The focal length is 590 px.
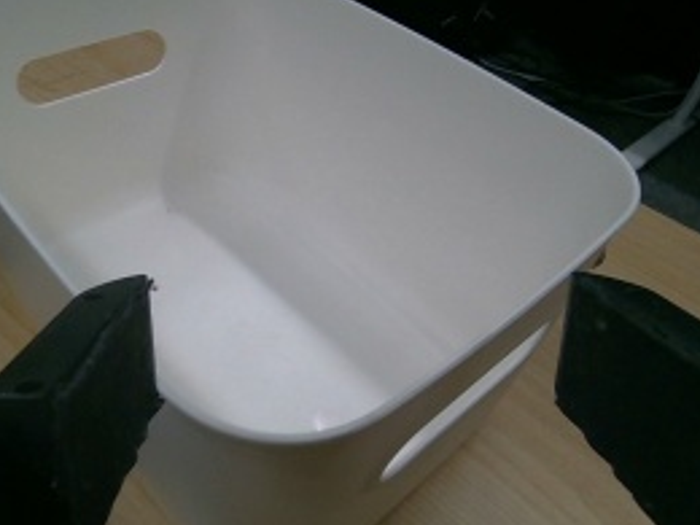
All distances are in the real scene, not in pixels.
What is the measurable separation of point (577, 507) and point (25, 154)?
1.068ft

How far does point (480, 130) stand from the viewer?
268 mm

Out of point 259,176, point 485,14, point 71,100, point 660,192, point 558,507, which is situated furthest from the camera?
point 485,14

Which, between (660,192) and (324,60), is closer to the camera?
(324,60)

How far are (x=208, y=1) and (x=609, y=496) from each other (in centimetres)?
32.7

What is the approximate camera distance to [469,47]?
194.2 centimetres

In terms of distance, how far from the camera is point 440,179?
29.6cm

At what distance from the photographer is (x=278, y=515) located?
15.8cm

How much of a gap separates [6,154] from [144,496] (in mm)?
185

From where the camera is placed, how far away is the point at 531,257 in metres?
0.28

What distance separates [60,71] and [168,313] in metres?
0.28

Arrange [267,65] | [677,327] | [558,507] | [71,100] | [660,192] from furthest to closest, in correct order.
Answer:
1. [660,192]
2. [267,65]
3. [71,100]
4. [558,507]
5. [677,327]

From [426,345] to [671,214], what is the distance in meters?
1.52

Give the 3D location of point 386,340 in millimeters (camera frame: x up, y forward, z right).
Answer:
(-43, 327, 19)

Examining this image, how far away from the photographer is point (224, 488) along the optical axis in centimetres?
14.7

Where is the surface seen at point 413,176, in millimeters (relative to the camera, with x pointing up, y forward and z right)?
(45, 307, 32)

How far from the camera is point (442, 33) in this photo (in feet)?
5.84

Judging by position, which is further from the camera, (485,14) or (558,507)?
(485,14)

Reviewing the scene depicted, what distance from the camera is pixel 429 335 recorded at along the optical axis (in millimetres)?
332

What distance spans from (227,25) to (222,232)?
12.4 cm

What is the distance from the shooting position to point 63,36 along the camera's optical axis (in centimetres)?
27.7

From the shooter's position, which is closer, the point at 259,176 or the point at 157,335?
the point at 157,335

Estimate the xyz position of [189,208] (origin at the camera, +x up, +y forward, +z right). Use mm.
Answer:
(35, 379, -106)
